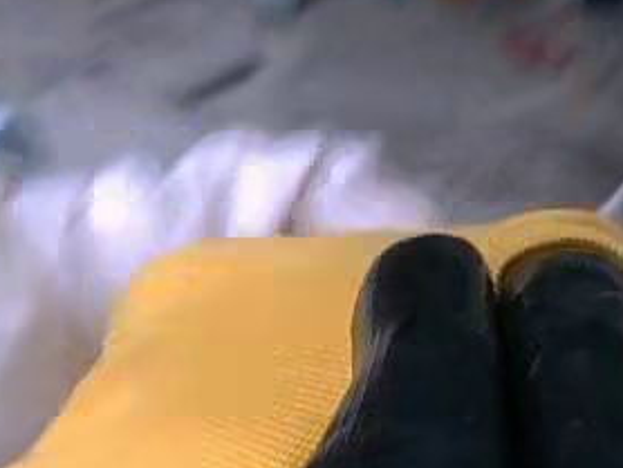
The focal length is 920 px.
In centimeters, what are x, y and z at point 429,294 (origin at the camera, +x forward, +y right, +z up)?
(8.1, 1.1, -0.5)

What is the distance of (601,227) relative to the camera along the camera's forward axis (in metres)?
0.105

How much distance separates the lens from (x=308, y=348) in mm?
119

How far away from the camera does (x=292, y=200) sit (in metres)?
0.398

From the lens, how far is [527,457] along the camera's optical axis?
65mm

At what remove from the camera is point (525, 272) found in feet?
0.294

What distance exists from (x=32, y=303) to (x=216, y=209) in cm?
11.3

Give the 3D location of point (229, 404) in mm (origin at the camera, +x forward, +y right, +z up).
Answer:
(118, -10, -22)

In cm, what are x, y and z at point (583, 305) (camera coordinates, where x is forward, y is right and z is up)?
(7.8, 2.4, -0.6)

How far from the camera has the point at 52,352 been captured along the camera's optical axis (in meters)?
0.288

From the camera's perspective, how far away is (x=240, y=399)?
11.7cm

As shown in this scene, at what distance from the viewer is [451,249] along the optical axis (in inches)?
3.52

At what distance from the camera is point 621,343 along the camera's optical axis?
7.1 centimetres
